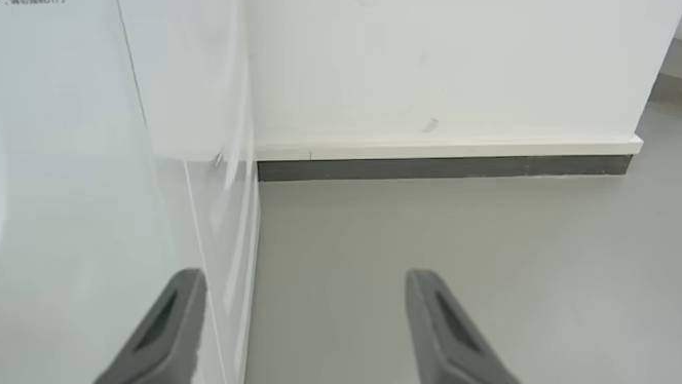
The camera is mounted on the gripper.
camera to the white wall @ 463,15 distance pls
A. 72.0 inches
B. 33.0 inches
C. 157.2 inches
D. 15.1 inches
B.
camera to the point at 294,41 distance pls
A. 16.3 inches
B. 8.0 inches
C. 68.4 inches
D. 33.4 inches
D.
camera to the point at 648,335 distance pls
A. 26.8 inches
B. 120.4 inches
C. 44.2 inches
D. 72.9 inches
A.
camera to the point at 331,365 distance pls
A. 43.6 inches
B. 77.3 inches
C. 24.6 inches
C.
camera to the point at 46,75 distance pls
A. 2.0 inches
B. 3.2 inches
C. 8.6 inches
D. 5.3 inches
C.
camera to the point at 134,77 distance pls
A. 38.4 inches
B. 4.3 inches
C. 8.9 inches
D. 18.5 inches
C.
